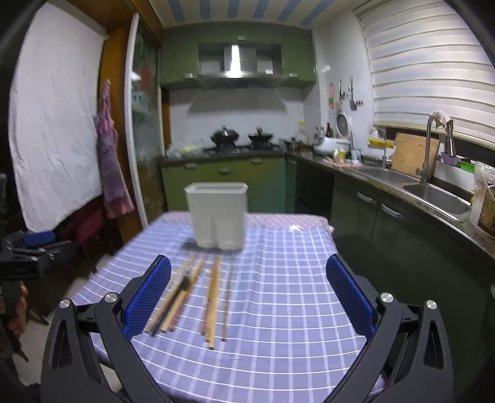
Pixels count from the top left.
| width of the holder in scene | 14.1 cm |
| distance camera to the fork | 34.2 cm |
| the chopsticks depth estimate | 33.0 cm |
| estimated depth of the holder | 45.0 cm |
